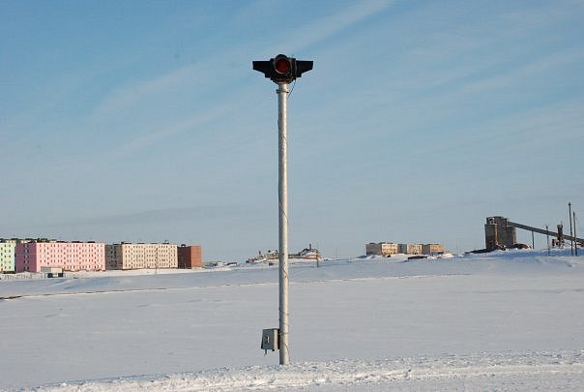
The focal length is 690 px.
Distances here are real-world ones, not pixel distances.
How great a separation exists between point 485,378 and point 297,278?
1717 inches

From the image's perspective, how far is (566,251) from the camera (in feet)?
218

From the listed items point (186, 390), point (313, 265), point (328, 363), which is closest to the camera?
point (186, 390)

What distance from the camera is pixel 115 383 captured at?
8.04 meters

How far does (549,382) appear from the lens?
7.85 metres

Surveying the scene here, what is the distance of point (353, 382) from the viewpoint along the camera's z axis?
802 cm

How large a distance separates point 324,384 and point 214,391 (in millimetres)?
1262

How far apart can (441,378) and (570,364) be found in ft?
6.08

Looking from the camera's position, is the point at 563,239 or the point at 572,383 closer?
the point at 572,383

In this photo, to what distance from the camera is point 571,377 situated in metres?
8.09

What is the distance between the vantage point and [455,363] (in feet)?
29.4

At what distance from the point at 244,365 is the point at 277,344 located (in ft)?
9.09

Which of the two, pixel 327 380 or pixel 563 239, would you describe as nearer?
pixel 327 380

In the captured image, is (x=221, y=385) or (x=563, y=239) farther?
(x=563, y=239)

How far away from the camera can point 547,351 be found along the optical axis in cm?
1023

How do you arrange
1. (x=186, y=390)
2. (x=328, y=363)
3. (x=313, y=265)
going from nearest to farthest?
(x=186, y=390) < (x=328, y=363) < (x=313, y=265)

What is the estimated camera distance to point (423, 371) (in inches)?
334

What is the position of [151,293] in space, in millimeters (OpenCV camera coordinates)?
(-7926, 5502, 38938)

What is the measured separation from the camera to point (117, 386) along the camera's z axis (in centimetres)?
790

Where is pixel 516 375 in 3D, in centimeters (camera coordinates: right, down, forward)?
(270, 215, 830)

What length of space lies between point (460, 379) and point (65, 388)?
15.0 feet

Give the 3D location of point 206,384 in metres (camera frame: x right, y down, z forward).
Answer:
(-0.98, 2.15, 7.89)

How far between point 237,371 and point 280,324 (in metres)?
1.09
